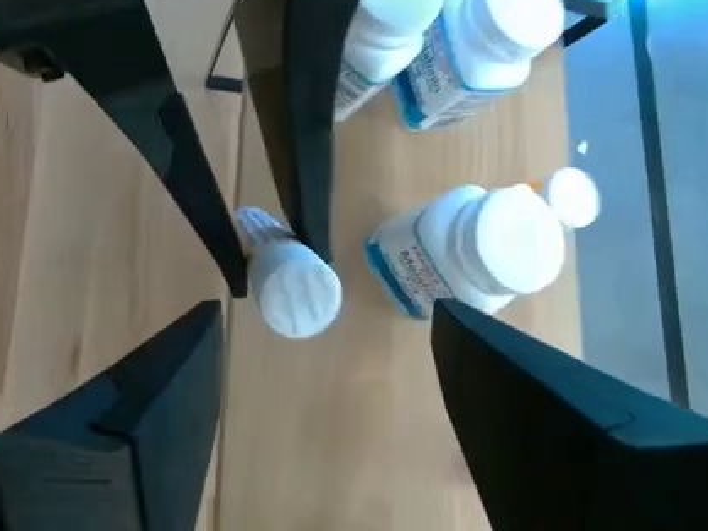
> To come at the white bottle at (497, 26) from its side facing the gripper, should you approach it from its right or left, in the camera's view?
left
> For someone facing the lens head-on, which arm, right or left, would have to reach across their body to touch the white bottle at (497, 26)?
right
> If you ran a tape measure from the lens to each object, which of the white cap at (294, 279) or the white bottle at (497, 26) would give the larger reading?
the white bottle
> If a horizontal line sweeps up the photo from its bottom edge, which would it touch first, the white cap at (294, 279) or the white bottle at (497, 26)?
the white cap
